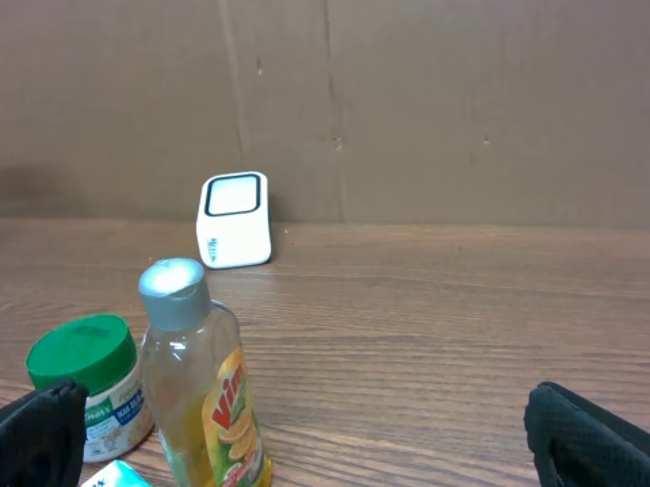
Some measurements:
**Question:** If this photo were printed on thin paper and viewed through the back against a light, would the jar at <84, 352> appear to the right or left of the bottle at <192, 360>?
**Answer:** right

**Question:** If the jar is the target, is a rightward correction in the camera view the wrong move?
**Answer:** yes

